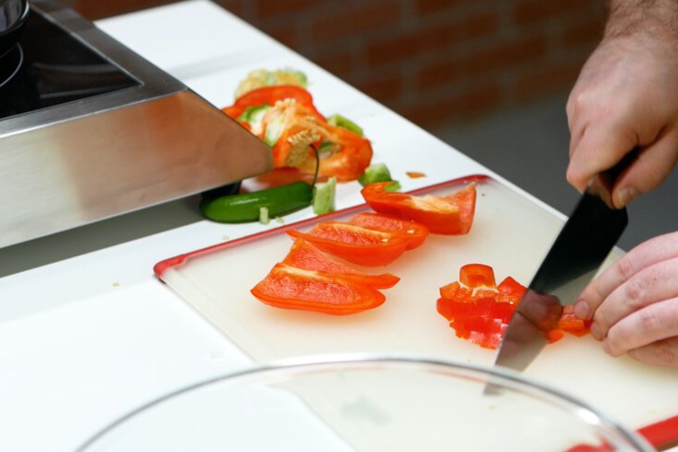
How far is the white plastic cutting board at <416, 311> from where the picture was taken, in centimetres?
The white plastic cutting board at <416, 311> sits about 119 cm away.
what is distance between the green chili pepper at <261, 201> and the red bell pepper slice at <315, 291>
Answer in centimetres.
Roughly 16 cm in a straight line.
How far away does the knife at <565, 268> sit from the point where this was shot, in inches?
It's 46 in away.
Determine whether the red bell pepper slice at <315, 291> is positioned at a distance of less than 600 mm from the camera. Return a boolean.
False
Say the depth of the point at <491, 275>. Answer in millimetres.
Somewhere near 1225 mm.
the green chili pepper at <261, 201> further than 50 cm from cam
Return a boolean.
True
